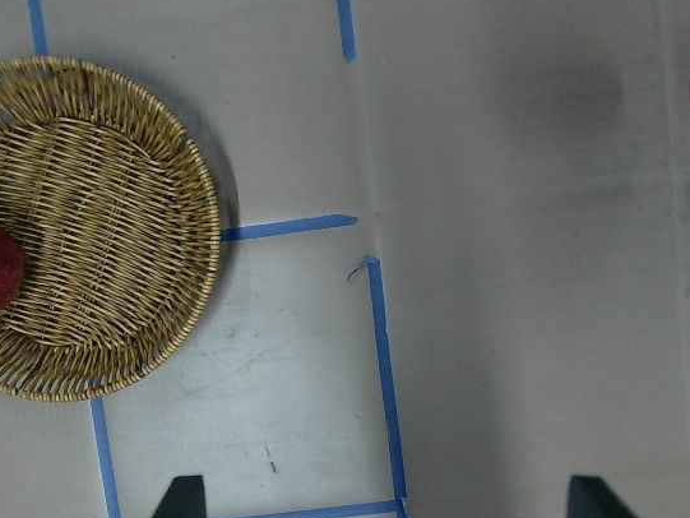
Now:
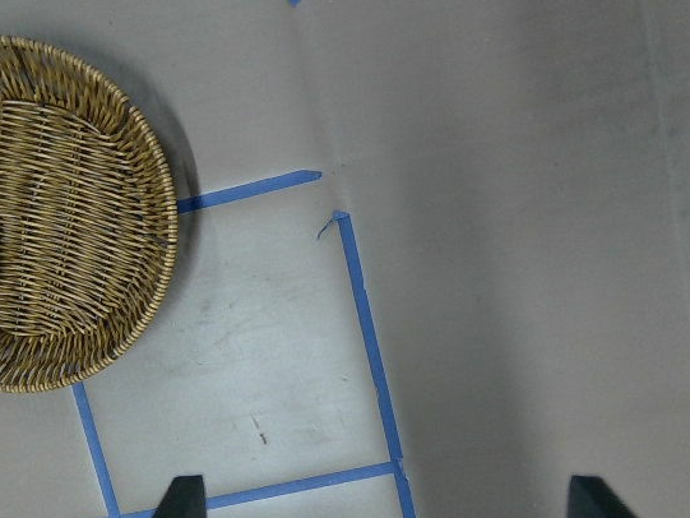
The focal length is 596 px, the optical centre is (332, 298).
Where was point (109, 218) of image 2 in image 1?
[148, 240]
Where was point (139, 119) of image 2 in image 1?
[195, 151]
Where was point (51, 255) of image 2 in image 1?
[87, 269]
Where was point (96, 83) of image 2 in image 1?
[157, 113]
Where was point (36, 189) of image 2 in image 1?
[80, 205]
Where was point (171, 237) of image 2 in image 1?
[212, 266]
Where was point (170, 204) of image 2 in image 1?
[214, 234]
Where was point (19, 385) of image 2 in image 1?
[43, 394]
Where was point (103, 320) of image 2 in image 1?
[131, 338]
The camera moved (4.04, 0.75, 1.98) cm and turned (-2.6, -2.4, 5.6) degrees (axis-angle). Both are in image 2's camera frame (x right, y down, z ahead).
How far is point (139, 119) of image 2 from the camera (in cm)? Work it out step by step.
In image 1: (195, 151)
Lens distortion: small
Without the rotation = (195, 151) rotated by (2.6, 2.4, -5.6) degrees = (205, 136)
Disparity in x = 205 - 139 = 66 px
Pixels from centre = 205 - 332 = -127 px
Depth = (focal length * move right - pixels from centre * move ahead) / disparity = (596 * 4.04 - (-127) * 1.98) / 66 = (2407.84 - (-251.46)) / 66 = 2659.3 / 66 = 40.3 cm
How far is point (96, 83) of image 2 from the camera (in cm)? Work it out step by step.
In image 1: (157, 113)
Lens distortion: small
Without the rotation = (157, 113) rotated by (2.6, 2.4, -5.6) degrees = (163, 102)
Disparity in x = 163 - 96 = 67 px
Pixels from centre = 163 - 332 = -169 px
Depth = (focal length * move right - pixels from centre * move ahead) / disparity = (596 * 4.04 - (-169) * 1.98) / 67 = (2407.84 - (-334.62)) / 67 = 2742.46 / 67 = 40.9 cm
